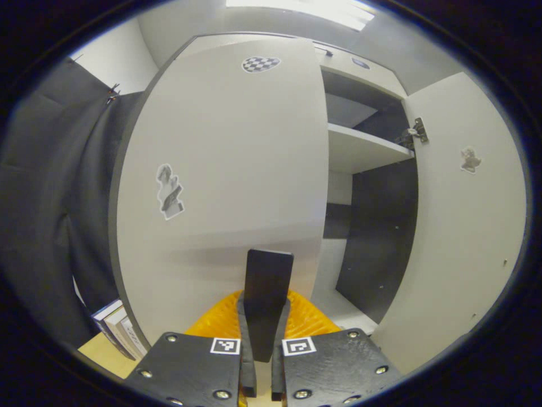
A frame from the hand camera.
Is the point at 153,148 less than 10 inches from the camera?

yep

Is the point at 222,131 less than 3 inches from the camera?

nope

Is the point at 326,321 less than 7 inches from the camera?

yep

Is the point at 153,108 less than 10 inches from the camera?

yep

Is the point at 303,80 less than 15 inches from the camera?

yep

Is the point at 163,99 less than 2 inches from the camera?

nope

